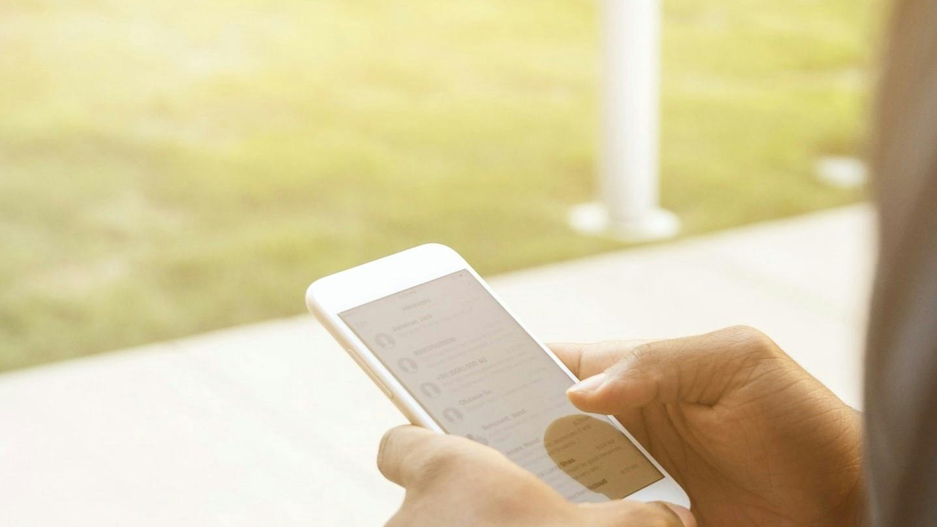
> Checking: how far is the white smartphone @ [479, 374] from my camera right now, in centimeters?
81.5 cm.
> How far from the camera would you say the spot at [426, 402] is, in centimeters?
80.2 cm.
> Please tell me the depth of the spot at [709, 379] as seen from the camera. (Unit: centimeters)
80.4 cm.
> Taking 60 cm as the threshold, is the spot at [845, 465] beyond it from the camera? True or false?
True.
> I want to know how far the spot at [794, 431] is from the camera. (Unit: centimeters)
79.3 cm.
